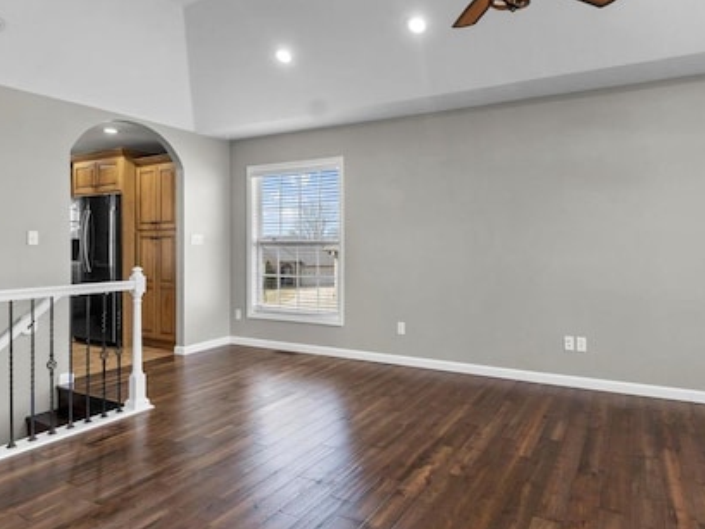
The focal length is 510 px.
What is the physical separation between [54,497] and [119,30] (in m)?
3.43

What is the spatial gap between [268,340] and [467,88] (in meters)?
3.67

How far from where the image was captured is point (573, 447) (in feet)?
10.5

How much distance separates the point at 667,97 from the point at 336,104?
287 centimetres

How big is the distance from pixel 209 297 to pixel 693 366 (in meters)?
4.93

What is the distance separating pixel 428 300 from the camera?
199 inches

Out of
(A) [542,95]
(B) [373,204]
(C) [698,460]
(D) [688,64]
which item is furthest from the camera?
(B) [373,204]

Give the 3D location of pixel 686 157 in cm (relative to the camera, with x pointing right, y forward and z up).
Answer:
(268, 378, 85)

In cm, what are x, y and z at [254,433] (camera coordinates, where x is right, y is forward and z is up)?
(-65, 359, -113)

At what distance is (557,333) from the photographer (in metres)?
4.39

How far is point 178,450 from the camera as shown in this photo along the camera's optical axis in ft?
11.0

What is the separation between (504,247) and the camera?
460 cm

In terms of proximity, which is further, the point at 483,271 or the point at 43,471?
the point at 483,271

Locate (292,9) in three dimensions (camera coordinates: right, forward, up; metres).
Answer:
(-0.47, 3.96, 2.06)

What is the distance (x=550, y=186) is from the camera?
435cm

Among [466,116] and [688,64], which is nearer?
[688,64]

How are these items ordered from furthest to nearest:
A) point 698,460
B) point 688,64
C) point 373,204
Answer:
point 373,204 → point 688,64 → point 698,460

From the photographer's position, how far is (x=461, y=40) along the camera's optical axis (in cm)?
378

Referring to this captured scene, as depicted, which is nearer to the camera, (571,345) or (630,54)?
(630,54)

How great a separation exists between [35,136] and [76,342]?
3393mm

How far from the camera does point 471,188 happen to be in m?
4.74

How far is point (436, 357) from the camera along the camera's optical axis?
502 cm

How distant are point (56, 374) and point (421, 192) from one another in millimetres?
3720
